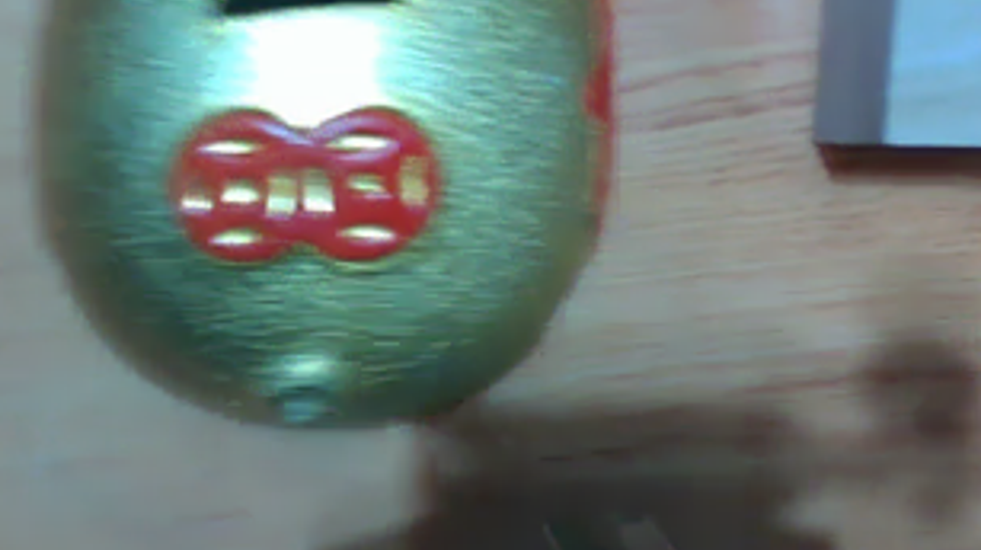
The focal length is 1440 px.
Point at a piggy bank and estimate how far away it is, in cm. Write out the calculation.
Location: (324, 71)
Edge pixels: (43, 63), (608, 63)
Apparent span = 608 − 43 = 565 px
Physical span ≈ 11.6 cm
Depth = focal length × physical span / apparent span = 1440 × 11.6 / 565 = 29.6 cm
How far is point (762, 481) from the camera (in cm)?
39.3
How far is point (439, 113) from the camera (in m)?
0.273
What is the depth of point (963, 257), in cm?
38.9
